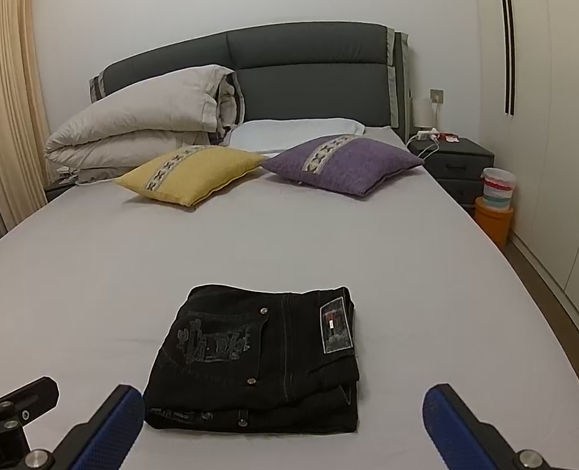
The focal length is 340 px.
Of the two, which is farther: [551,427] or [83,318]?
[83,318]

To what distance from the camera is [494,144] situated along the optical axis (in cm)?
185.2

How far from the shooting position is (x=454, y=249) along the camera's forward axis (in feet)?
2.192

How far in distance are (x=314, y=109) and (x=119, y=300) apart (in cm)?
159.6

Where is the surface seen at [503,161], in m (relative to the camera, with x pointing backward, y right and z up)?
(-1.766, 1.295, 0.488)

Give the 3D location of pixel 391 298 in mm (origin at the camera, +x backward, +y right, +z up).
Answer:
(-537, 168, -100)

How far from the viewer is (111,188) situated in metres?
1.353

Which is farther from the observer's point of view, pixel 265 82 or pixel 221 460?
pixel 265 82

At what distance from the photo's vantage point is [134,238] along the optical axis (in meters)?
0.838

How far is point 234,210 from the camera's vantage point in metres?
0.937

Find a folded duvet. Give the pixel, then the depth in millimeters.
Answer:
(148,123), 1392 millimeters

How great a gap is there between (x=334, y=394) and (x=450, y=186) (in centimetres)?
171.0

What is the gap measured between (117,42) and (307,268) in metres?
2.102

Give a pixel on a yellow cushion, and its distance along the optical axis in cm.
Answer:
(189, 174), 102.2 cm

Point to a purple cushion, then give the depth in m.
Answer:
[342, 162], 0.975 m

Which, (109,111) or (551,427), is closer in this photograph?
(551,427)

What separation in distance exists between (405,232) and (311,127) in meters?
1.072

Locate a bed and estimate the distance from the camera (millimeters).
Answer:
(114, 290), 624 millimeters

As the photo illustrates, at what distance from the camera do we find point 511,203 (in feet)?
5.593

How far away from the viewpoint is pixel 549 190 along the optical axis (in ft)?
4.404

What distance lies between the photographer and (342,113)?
1873mm

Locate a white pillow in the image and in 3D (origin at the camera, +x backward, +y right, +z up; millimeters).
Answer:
(297, 132), at (-1626, 42, 504)
